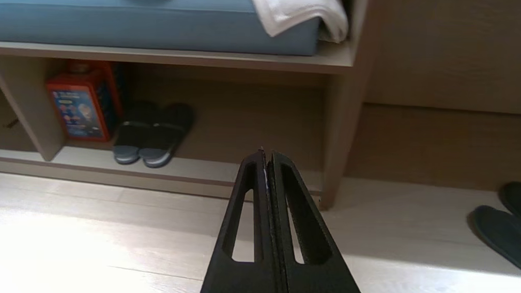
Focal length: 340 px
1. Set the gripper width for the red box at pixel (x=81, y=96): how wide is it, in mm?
161
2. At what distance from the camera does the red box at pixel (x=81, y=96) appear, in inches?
37
